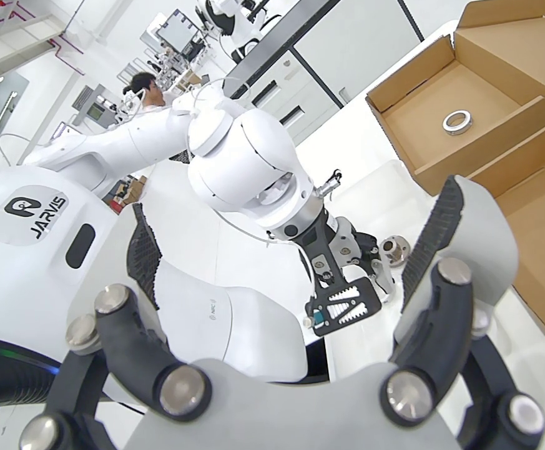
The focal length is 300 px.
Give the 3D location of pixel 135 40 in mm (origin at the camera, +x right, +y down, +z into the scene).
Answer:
(-2495, -3259, 5154)

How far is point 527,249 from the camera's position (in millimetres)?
354

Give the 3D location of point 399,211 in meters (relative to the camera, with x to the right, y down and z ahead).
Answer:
(0.228, -0.022, 0.534)

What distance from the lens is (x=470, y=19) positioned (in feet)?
1.76

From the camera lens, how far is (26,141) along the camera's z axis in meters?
5.52

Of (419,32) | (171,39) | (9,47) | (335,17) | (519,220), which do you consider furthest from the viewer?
(9,47)

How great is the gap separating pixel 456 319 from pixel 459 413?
15.09 inches

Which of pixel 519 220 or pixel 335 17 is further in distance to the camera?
pixel 335 17

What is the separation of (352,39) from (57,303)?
3.205ft

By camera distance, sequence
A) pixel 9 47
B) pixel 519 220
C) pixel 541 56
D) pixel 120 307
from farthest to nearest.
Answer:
pixel 9 47
pixel 541 56
pixel 519 220
pixel 120 307

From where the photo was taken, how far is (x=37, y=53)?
5109 millimetres

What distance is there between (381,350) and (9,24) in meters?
7.69

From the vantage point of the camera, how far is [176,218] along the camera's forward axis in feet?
13.19

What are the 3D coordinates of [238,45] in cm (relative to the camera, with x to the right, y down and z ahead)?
(-23.7, -112.3, 178.8)

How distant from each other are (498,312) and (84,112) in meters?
6.46

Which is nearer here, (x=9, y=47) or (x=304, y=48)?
(x=304, y=48)

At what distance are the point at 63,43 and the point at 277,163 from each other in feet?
23.41

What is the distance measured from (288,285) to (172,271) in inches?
54.23

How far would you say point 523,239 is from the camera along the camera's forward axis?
14.27 inches

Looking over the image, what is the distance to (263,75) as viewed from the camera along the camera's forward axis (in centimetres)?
92.0

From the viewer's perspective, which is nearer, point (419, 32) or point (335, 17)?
point (335, 17)

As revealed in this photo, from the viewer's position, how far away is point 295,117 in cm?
104.7

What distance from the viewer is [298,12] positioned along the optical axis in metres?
0.90
